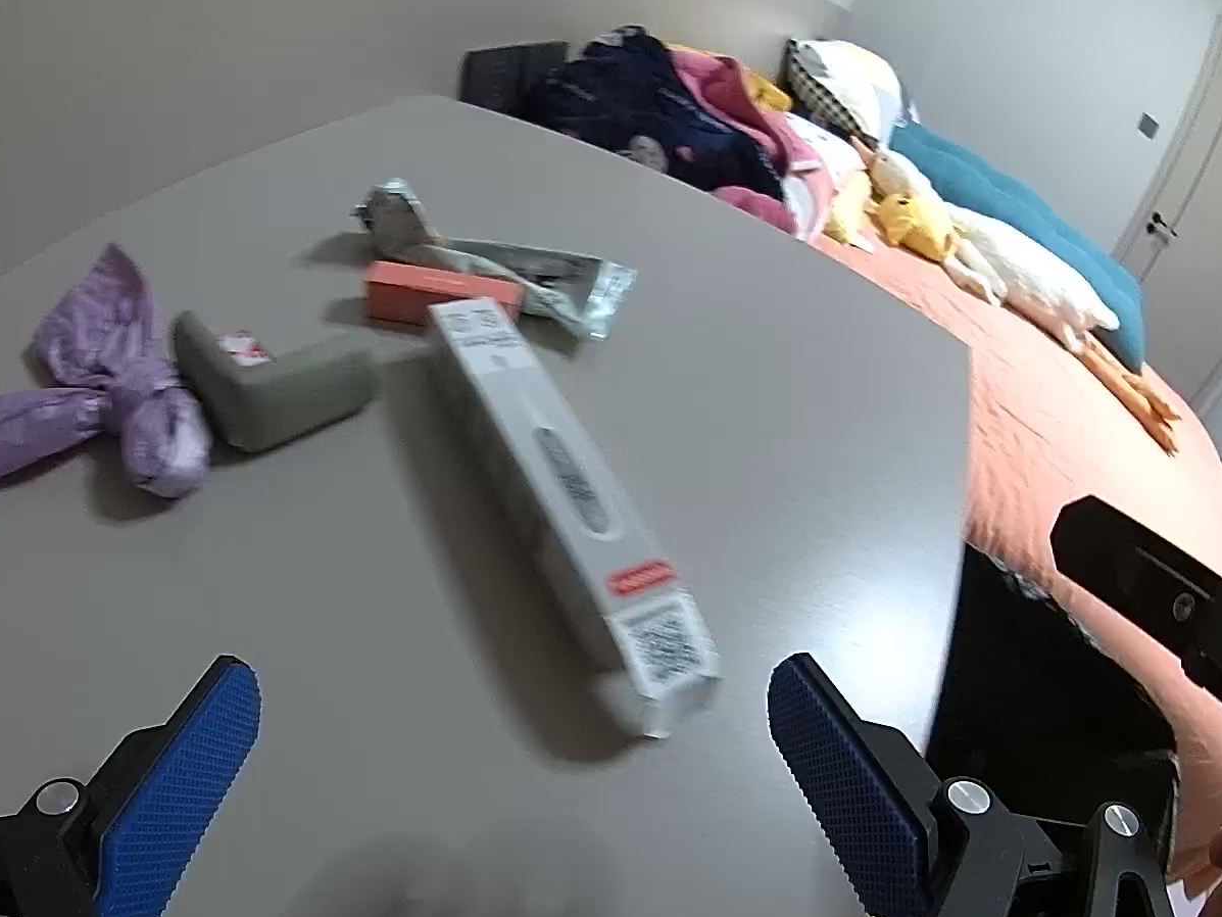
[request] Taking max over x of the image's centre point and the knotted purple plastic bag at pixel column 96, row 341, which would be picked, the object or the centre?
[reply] the centre
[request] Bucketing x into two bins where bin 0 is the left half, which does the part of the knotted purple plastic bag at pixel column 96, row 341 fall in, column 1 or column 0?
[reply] column 0
